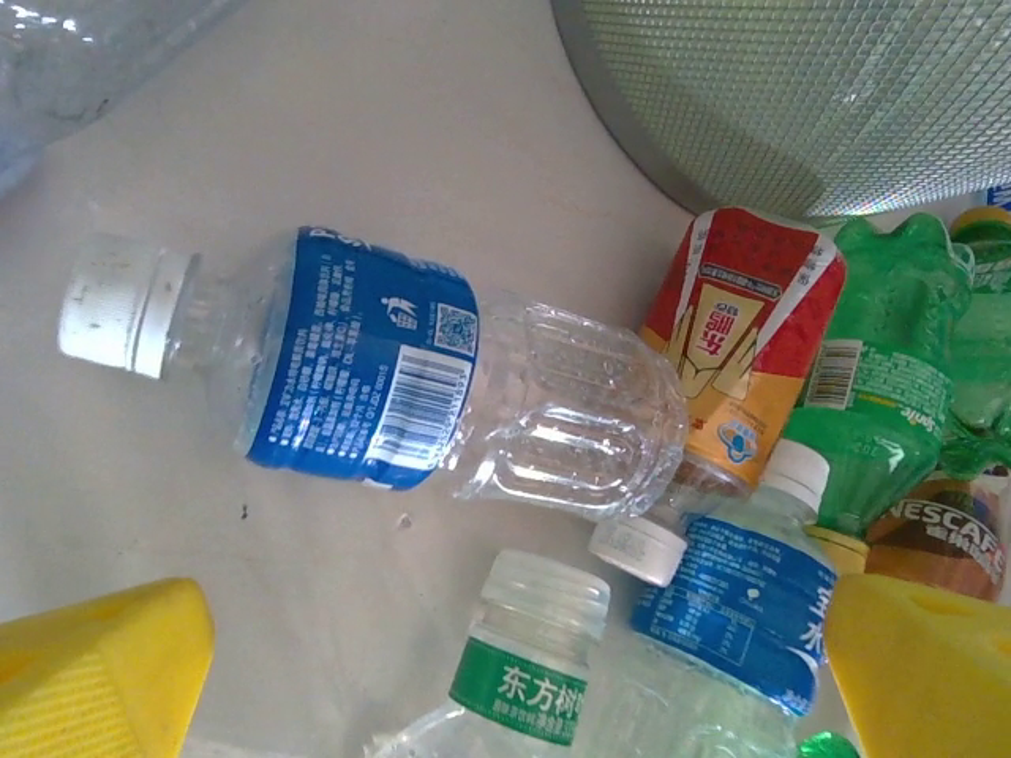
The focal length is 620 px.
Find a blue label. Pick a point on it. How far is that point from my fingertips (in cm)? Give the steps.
Where the fingertips would meet: at (516, 609), depth ~ 9.4 cm
Blue label: at (370, 386), depth ~ 14.1 cm
Ahead = object depth - fingertip depth = 14.1 - 9.4 = 4.7 cm
Right of the fingertips ~ -3.2 cm
Down from the fingertips ~ -3.3 cm
Distance = sqrt(ahead**2 + right**2 + down**2) = sqrt(4.7**2 + (-3.2)**2 + (-3.3)**2) = 6.6 cm
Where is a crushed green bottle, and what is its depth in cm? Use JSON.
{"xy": [875, 398], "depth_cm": 24.0}
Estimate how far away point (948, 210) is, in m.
0.357
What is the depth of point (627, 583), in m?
0.238
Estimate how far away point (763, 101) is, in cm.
20.0
